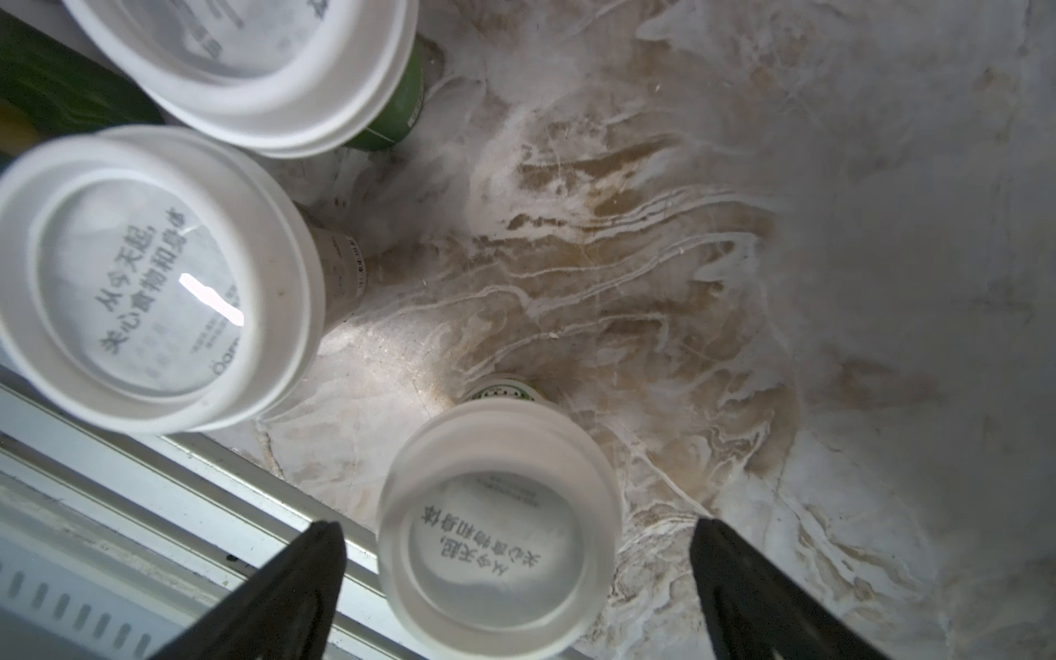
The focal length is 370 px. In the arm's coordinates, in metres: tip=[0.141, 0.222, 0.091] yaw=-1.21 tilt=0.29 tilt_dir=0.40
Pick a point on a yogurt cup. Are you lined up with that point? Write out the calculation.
Yogurt cup: at (174, 294)
Going straight down, the gripper lands at: (524, 412)
Gap right in the picture ≈ -0.090 m
Gap up in the picture ≈ 0.058 m
Picture right, in the arm's axes = (cos(yaw), sin(yaw)) = (cos(-1.21), sin(-1.21)) = (0.353, -0.936)
Picture up, in the arm's axes = (-sin(yaw), cos(yaw)) = (0.936, 0.353)
Move = gap right × picture right + gap up × picture up = -0.090 × (0.353, -0.936) + 0.058 × (0.936, 0.353) = (0.023, 0.105) m
Target = tip + move = (0.141, 0.222) + (0.023, 0.105) = (0.164, 0.327) m
Length of the move = √(0.023² + 0.105²) = 0.107 m
Lined up (within 0.02 m)? 0.107 ≥ 0.02, so no
